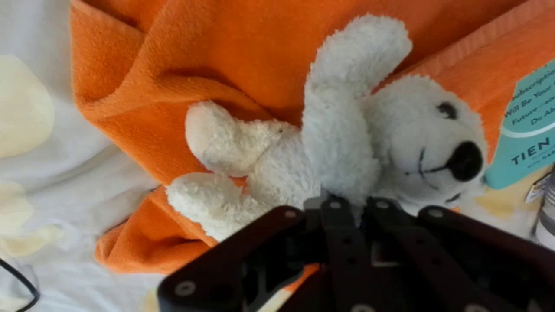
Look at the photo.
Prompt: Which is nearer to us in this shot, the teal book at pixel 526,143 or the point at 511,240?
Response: The point at 511,240

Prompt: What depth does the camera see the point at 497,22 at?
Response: Roughly 22.4 cm

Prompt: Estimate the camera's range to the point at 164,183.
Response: Roughly 23.8 cm

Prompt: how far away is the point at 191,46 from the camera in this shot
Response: Roughly 20.0 cm

